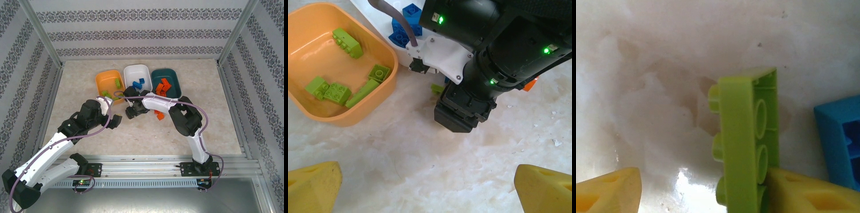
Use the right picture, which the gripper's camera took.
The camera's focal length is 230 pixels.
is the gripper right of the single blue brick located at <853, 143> No.
